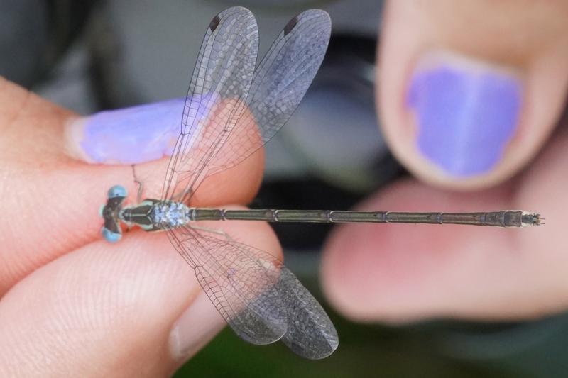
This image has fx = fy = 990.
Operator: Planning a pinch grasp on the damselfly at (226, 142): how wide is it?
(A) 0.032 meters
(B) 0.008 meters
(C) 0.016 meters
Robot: A
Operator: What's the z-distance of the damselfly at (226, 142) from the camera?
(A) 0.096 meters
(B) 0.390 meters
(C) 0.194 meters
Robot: A
